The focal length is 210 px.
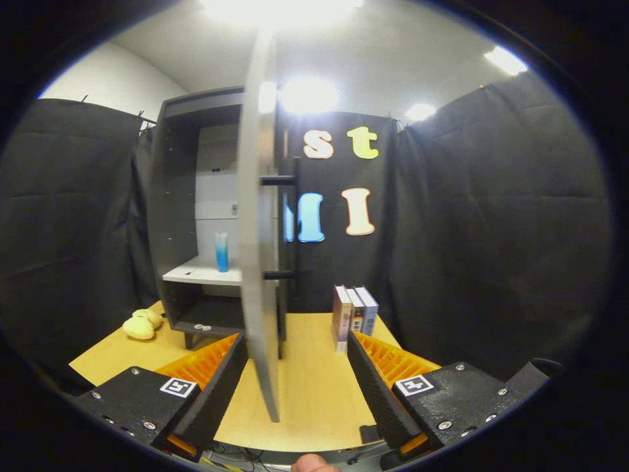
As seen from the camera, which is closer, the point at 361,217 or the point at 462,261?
the point at 462,261

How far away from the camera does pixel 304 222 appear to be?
3.689 ft

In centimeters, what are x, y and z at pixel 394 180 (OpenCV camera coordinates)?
(47.0, -37.5, 117.0)

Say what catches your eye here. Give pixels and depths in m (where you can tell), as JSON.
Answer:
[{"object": "dark cabinet", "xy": [174, 216], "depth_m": 0.605}, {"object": "black bar handle", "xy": [297, 224]}, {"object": "blue bottle", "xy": [221, 252], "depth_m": 0.597}, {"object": "white shelf", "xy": [197, 272], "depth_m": 0.577}, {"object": "yellow soft toy", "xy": [141, 324], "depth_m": 0.554}, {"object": "wooden table", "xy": [308, 400], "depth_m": 0.403}]

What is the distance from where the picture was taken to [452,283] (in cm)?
80.4

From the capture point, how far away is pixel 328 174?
3.771 feet

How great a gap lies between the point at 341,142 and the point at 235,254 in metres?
0.93

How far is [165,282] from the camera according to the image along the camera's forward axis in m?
0.53

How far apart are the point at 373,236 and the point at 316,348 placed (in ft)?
2.40

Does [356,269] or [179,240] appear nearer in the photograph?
[179,240]

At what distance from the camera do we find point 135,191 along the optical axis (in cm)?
94.8

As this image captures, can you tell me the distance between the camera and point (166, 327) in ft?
2.26

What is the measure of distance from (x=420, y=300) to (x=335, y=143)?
109.6cm

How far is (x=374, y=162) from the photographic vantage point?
116.9 cm

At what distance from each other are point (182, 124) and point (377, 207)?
1.05 m

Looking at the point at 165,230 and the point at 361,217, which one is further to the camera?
the point at 361,217

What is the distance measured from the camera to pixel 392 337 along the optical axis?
700 mm

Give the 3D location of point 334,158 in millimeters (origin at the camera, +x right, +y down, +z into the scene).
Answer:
(118, -505, 1155)
